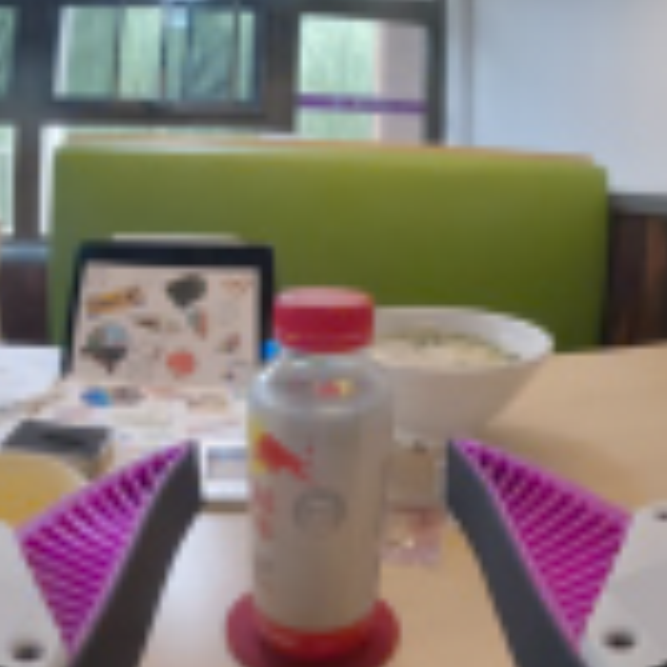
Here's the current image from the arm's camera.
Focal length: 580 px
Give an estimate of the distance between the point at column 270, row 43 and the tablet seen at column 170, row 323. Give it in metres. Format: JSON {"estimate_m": 2.62}
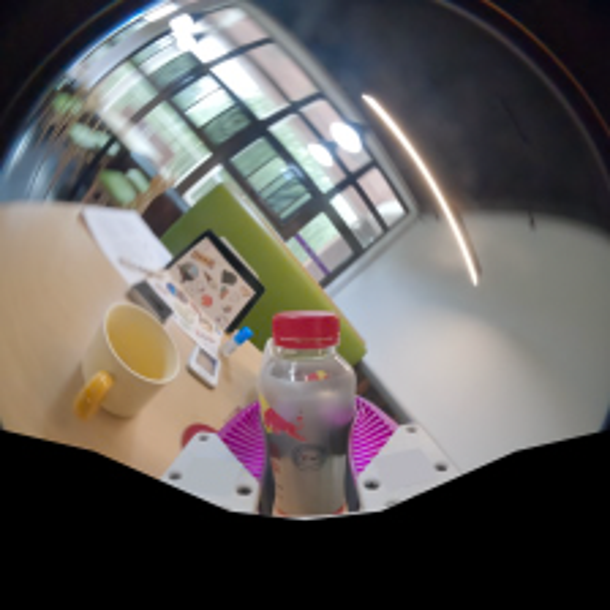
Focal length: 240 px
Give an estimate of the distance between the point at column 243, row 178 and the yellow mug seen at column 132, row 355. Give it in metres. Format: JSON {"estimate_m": 2.92}
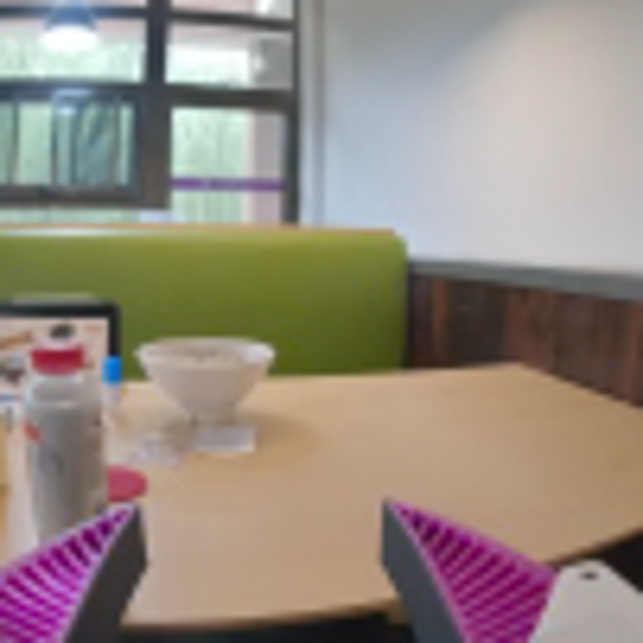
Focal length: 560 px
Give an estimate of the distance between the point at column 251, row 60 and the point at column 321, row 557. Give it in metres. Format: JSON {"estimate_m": 3.48}
